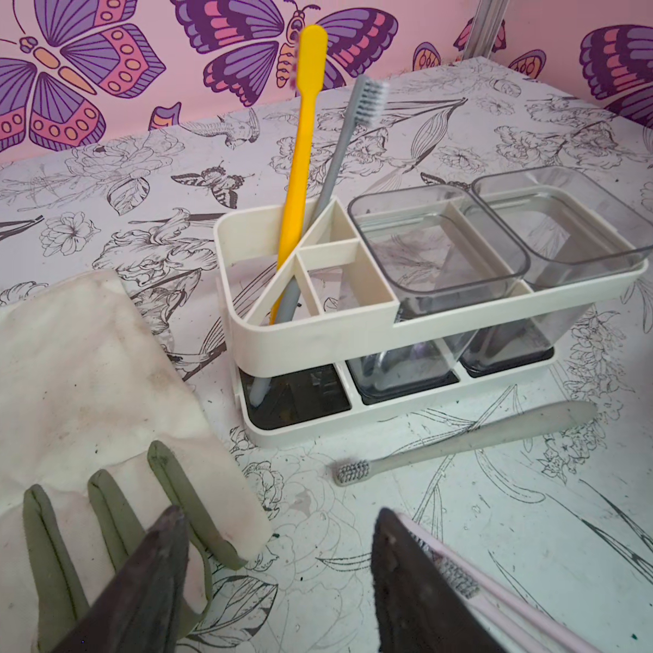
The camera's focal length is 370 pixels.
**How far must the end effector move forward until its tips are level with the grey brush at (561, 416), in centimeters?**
12.4 cm

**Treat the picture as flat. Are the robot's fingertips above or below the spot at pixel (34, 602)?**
Above

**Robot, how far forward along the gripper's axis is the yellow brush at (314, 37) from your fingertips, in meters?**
0.127 m

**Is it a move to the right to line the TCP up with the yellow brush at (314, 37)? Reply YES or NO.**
YES

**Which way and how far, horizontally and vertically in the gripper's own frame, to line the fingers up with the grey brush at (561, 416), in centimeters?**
Right: 18.3 cm, down: 7.2 cm

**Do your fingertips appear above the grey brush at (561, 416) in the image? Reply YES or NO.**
NO

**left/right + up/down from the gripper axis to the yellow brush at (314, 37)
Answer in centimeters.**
Right: 1.4 cm, up: 11.8 cm

